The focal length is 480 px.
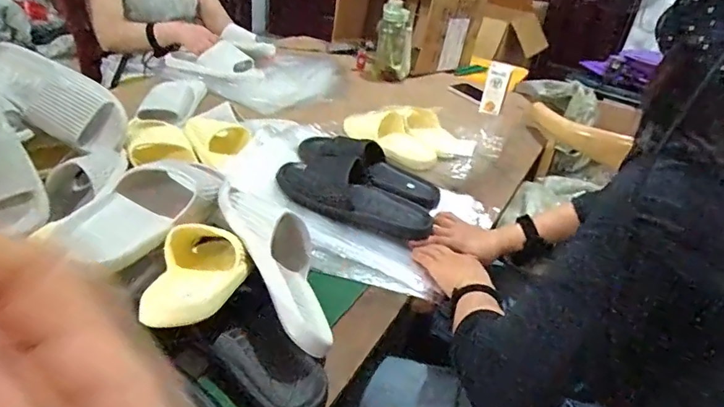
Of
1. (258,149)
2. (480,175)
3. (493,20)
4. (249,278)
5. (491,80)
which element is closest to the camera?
(249,278)

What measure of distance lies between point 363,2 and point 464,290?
4.473ft

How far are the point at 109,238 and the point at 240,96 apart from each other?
0.79 metres

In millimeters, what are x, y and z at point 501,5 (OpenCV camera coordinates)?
(699, -991, 2409)

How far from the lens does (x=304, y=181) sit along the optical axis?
2.657 ft

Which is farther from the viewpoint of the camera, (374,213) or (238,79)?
(238,79)

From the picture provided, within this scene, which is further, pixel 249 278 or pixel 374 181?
pixel 374 181

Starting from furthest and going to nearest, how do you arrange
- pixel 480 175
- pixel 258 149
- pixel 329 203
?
pixel 480 175 → pixel 258 149 → pixel 329 203

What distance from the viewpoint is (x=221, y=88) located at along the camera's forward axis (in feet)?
4.26

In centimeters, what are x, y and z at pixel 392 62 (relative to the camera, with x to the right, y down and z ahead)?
(9.0, -41.5, 141.7)

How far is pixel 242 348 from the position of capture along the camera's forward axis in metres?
0.56

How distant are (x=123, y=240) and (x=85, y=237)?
51 mm

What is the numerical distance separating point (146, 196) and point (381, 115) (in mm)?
559

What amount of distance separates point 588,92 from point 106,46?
1.38m

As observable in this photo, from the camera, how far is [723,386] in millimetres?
503

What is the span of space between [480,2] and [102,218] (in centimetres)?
128.7

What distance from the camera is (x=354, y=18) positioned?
1714 mm

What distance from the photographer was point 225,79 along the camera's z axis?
1.31 metres

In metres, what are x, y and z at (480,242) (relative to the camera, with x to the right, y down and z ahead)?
(0.194, 0.064, 0.796)

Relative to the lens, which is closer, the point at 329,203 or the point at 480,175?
the point at 329,203

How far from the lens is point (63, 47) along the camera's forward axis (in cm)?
236.5

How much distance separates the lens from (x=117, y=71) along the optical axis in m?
1.51

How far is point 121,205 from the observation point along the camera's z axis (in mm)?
602
